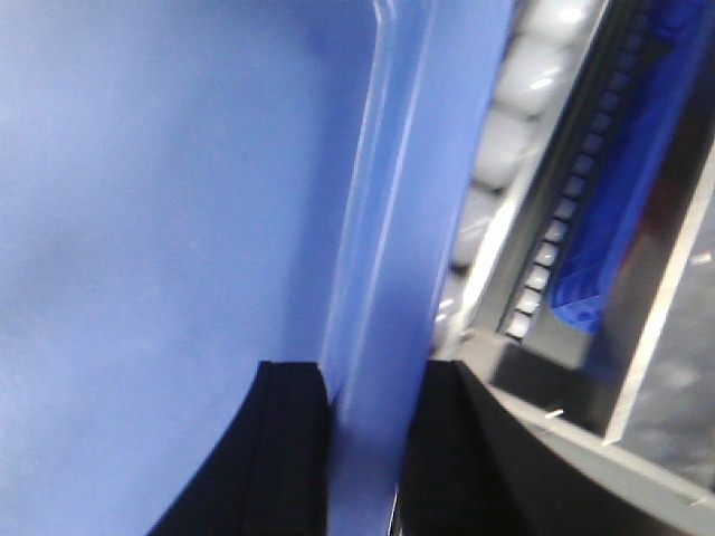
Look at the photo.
Prompt: What's the z-distance of the spot at pixel (266, 50) from the camera (inches)?
Response: 7.3

Prompt: Check which of the spot at pixel (484, 36) and the spot at pixel (637, 388) is farther from the camera.
Response: spot at pixel (637, 388)

Prompt: In this picture, how far from the camera is the spot at pixel (218, 160) (inches)?
Response: 7.4

Prompt: please estimate depth for the spot at pixel (495, 391)
Measure in inches.
Response: 9.6

